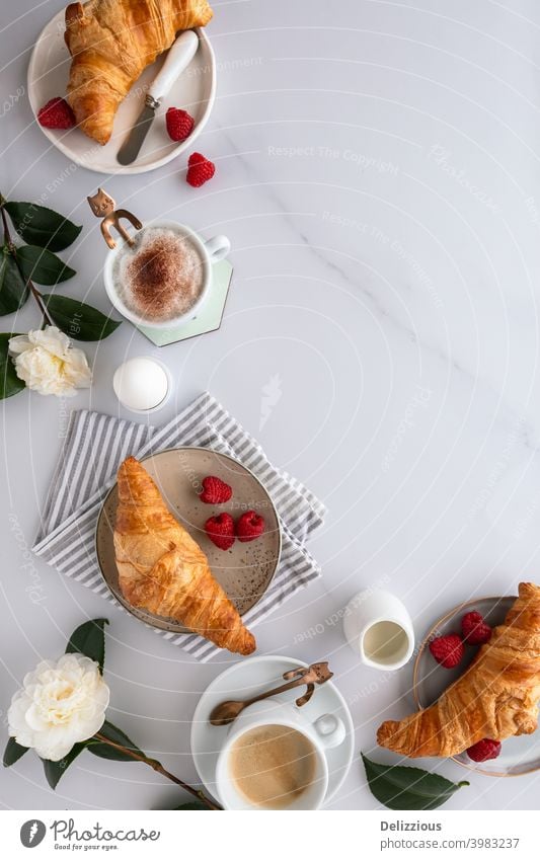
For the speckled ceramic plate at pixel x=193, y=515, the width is 5.9 inches.
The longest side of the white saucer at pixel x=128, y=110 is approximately 5.9 inches.
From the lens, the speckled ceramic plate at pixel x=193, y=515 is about 37.1 inches away.
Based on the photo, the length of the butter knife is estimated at 4.9 inches.
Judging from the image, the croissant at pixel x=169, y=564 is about 6.8 inches long.
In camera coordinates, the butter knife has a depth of 37.0 inches.
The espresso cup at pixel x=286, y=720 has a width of 3.6 inches.
